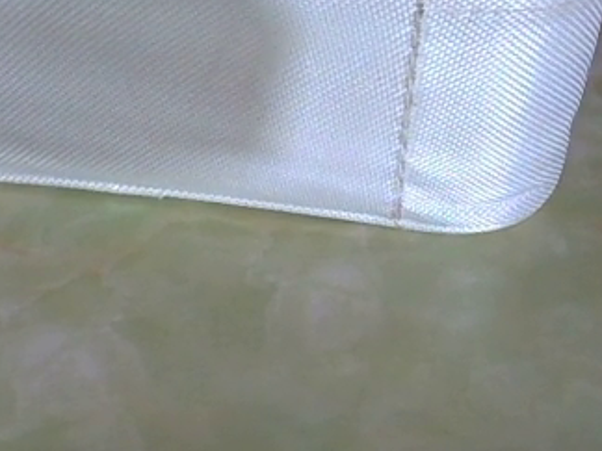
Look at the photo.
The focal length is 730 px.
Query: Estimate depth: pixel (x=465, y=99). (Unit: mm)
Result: 194 mm
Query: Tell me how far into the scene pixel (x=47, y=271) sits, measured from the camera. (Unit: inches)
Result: 8.7 in
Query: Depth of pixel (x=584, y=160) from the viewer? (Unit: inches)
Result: 10.0 in
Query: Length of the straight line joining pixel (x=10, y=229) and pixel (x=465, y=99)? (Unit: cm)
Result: 14.6 cm
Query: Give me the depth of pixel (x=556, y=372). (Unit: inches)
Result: 7.4 in
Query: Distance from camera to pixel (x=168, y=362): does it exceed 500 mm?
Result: No
